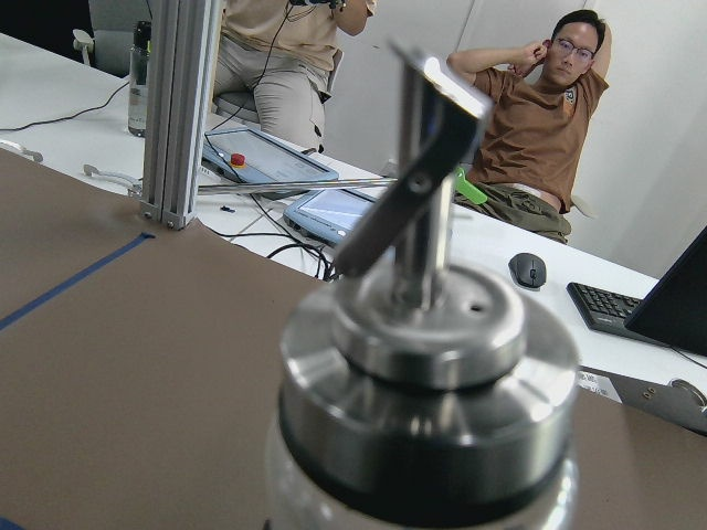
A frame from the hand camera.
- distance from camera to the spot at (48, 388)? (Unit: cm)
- around 41.9 cm
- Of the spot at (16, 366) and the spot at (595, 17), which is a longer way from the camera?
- the spot at (595, 17)
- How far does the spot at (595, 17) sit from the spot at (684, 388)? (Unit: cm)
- around 161.7 cm
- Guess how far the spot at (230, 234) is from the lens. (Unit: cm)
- around 88.1 cm
